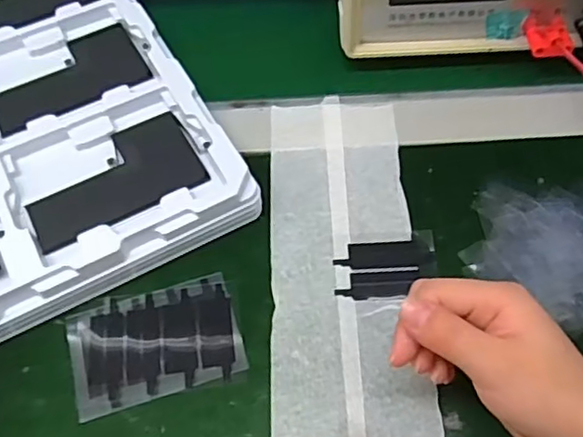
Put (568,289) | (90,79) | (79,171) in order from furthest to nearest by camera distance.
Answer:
(90,79), (79,171), (568,289)

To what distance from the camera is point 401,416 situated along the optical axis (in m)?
0.32

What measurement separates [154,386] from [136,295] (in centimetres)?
5.9

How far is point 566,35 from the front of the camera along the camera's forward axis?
0.43 m

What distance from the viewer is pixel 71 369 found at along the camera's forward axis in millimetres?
347

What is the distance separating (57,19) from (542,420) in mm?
427

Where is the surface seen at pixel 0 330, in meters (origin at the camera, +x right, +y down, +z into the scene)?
(-0.164, 0.064, 0.349)

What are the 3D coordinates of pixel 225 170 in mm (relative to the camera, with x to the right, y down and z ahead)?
(-41, -29, 383)

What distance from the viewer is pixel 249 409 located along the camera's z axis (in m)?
0.33

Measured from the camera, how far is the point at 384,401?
0.33 m

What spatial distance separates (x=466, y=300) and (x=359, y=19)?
23.6 cm

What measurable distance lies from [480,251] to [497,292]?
0.10m

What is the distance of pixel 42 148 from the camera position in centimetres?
40.5

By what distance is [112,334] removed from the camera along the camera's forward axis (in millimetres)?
357

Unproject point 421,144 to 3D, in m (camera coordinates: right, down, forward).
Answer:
(0.091, -0.051, 0.427)

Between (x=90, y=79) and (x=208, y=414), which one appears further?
(x=90, y=79)

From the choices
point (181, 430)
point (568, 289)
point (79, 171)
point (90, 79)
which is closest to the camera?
point (181, 430)

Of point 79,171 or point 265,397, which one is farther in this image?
point 79,171

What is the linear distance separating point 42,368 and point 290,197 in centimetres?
18.3

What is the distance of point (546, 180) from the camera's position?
0.40 meters

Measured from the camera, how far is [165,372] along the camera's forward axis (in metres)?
0.34

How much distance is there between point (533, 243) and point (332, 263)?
0.13m

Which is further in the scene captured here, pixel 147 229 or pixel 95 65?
pixel 95 65
